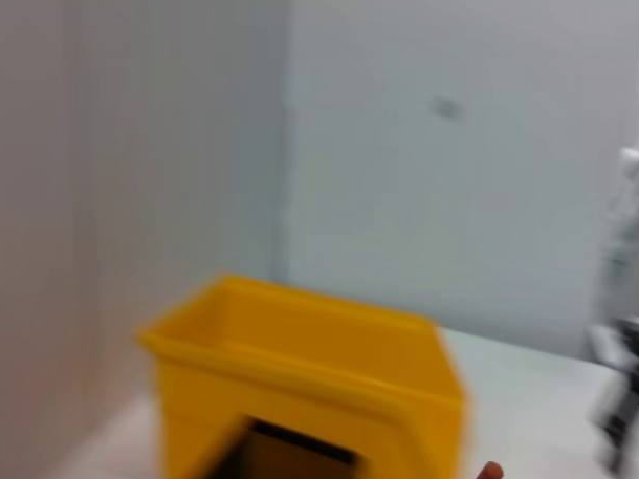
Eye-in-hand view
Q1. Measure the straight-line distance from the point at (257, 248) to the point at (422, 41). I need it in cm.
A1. 32.4cm.

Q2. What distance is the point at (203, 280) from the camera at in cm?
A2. 69.1cm.

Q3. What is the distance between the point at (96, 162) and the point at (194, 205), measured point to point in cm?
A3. 16.7cm.

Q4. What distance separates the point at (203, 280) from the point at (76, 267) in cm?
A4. 22.0cm.

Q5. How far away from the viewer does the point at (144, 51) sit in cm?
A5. 51.8cm.

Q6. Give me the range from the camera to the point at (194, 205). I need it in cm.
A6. 64.2cm.

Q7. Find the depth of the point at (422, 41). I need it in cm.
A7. 74.7cm.

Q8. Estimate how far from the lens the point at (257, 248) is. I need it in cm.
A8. 82.9cm.

